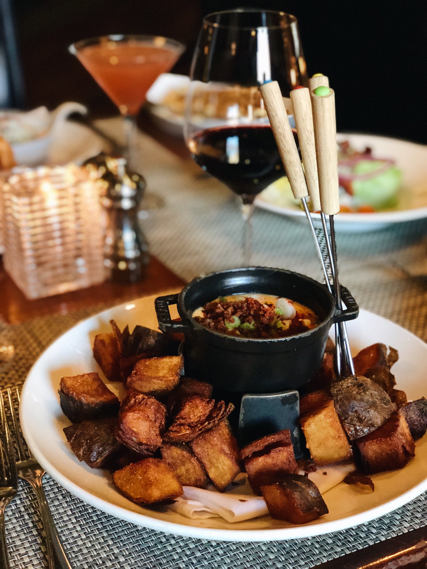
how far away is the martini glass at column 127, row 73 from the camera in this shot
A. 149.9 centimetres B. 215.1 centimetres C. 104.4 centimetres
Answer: C.
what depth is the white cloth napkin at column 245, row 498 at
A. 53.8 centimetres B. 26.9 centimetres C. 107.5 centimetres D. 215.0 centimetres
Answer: A.
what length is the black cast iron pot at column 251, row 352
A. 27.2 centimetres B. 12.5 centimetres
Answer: B.
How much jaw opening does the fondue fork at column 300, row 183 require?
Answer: 1.6 centimetres
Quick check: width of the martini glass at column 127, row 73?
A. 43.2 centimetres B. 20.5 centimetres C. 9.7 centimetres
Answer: C.
